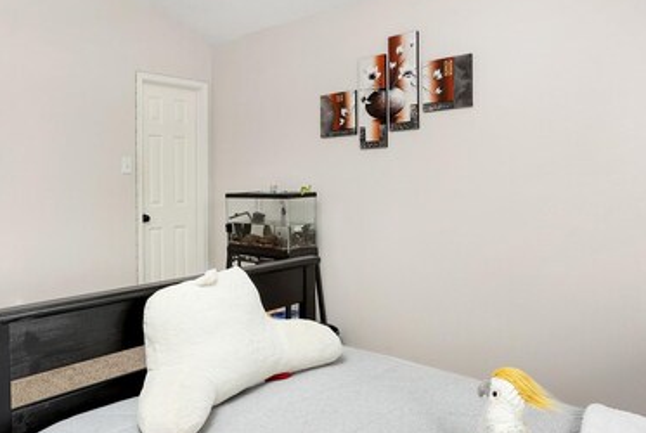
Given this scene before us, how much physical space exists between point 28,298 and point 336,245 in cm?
204

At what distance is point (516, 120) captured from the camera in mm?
2820

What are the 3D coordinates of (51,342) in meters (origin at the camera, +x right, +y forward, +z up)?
(-0.72, 1.34, -0.33)

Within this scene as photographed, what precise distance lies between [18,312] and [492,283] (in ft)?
7.73

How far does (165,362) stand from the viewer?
136 cm

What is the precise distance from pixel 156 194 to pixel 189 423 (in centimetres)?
300

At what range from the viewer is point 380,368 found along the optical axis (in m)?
1.78

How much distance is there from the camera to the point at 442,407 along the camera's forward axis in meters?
1.51

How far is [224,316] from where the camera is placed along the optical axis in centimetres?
146

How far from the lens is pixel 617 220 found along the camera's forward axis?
2.57 metres

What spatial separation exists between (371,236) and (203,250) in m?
1.62

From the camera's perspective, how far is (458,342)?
3.09 meters

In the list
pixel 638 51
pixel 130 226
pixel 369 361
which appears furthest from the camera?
pixel 130 226

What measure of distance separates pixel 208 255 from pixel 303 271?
2.40 m

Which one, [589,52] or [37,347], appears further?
[589,52]

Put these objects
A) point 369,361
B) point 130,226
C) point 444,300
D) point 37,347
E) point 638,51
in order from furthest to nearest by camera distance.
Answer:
point 130,226 > point 444,300 > point 638,51 > point 369,361 > point 37,347

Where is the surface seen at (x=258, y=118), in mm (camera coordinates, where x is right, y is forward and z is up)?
(-506, 4004, 758)

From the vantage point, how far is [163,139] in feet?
13.1

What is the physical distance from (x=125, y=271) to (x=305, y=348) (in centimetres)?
251

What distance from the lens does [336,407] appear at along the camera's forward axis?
143 centimetres

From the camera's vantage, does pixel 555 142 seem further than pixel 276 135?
No

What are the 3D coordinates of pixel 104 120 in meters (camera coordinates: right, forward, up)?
(-1.56, 3.56, 0.68)

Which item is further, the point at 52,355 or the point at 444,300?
the point at 444,300
